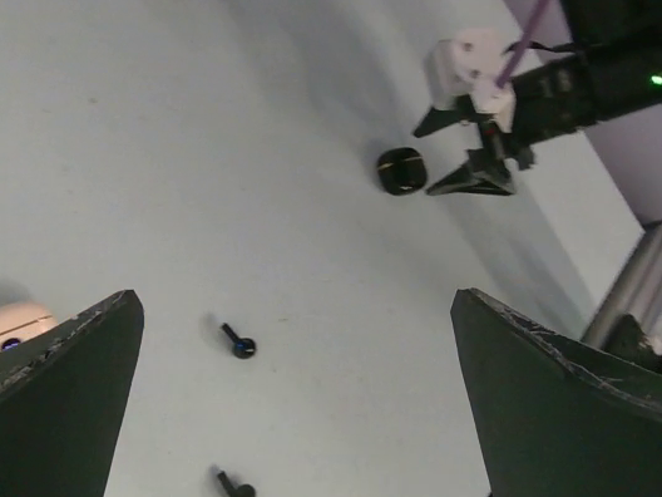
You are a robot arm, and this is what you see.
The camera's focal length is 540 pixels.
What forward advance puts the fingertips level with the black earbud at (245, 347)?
Approximately 4.1 in.
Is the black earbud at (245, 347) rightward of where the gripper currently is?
No.
